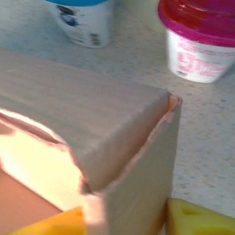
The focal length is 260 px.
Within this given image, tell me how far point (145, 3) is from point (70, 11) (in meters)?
0.09

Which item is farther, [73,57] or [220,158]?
[73,57]

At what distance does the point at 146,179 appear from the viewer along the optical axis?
6.8cm

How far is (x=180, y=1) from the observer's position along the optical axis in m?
0.20

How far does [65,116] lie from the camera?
0.06 metres

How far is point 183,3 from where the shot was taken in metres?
0.20

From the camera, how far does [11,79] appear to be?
3.25 inches

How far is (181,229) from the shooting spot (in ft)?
0.22

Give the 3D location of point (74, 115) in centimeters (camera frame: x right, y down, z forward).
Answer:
(-1.0, 0.0, 6.3)

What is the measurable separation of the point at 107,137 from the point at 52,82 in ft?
0.11

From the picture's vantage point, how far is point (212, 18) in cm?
19.8

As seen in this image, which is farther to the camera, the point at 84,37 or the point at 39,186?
the point at 84,37

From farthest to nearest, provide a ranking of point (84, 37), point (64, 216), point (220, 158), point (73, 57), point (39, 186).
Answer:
point (73, 57), point (84, 37), point (220, 158), point (39, 186), point (64, 216)

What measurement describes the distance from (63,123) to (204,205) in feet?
0.75

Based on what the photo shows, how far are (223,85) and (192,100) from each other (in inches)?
1.66

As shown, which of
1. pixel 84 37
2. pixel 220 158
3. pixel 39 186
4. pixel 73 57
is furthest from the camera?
pixel 73 57

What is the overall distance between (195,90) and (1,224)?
0.750 feet

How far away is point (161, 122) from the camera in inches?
2.87

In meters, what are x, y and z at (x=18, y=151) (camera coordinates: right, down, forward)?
(-0.059, 0.021, 0.159)

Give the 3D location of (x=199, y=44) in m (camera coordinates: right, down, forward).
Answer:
(0.072, -0.064, 0.225)

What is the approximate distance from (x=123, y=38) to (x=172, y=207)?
278 mm

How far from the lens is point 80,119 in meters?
0.06

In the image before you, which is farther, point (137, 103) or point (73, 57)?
point (73, 57)
